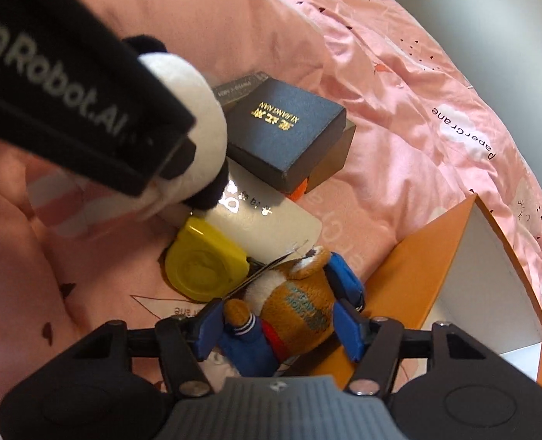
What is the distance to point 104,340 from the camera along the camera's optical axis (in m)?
0.072

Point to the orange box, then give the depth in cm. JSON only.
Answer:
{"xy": [409, 285], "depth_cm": 17.5}

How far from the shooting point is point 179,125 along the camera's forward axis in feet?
0.156

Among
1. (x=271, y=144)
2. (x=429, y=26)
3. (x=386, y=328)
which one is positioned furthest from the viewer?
(x=429, y=26)

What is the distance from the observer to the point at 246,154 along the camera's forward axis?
0.635 feet

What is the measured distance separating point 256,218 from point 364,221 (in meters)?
0.126

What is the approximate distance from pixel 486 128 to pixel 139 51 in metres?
0.698

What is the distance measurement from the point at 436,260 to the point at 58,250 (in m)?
0.253

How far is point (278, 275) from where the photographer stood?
167 mm

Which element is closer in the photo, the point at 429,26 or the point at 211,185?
the point at 211,185

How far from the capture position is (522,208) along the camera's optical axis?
23.10 inches

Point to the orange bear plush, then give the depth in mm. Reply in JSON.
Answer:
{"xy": [297, 304], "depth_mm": 160}

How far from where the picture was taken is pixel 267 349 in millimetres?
155

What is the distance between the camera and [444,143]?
1.652ft

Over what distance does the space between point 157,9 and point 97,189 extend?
0.478 feet

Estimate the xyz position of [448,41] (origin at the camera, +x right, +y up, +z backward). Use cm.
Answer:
(111.5, 116.8, -132.5)

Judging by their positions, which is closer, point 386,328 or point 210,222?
point 386,328

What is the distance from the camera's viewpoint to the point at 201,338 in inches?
3.58

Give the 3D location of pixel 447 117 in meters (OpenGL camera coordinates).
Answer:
(0.390, 0.235, -0.528)
